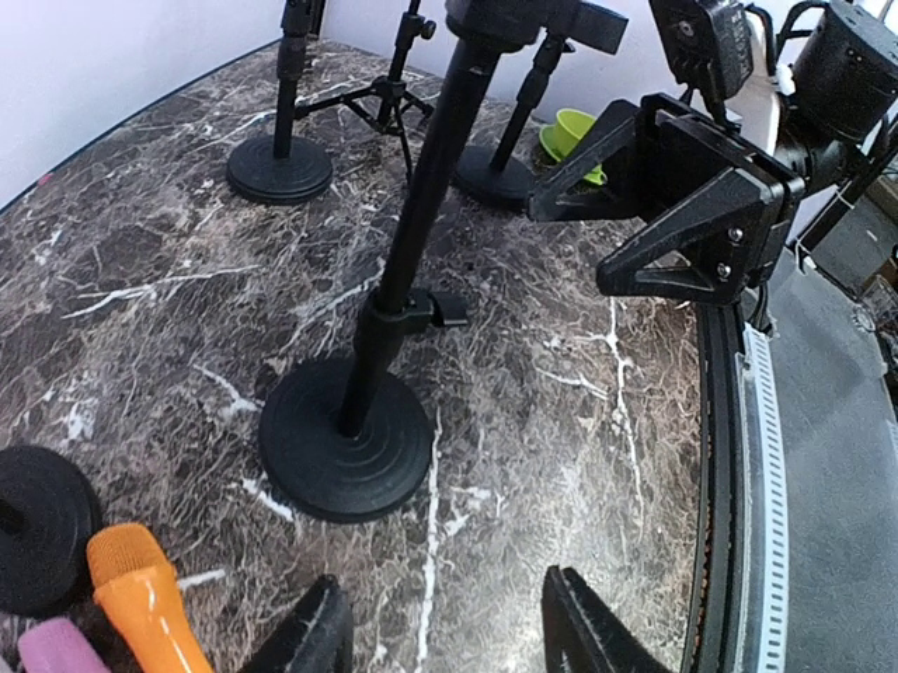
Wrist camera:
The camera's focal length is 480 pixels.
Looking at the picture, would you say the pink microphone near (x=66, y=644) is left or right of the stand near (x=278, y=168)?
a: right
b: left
b

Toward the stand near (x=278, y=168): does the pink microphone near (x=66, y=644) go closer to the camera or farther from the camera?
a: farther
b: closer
a

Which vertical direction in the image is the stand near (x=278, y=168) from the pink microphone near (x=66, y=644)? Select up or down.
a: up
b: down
a

